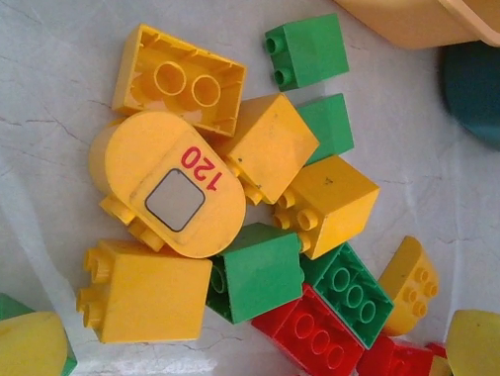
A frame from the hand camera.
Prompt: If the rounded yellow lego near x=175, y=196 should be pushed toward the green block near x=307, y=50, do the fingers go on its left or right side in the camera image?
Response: left

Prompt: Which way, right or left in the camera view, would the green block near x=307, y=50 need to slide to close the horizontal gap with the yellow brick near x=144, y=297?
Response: left

